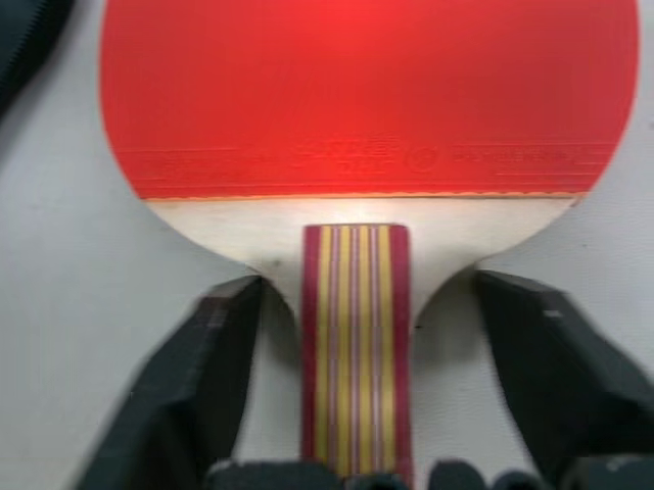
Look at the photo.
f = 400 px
the depth at the spot at (50, 23) (inches)?
5.0 in
the depth at the spot at (633, 199) (inches)?
4.2 in
the depth at the spot at (72, 202) (inches)?
4.6 in
the depth at the striped handle @ (355, 348) (inches)?
3.5 in
the depth at the spot at (267, 55) (inches)?
4.2 in
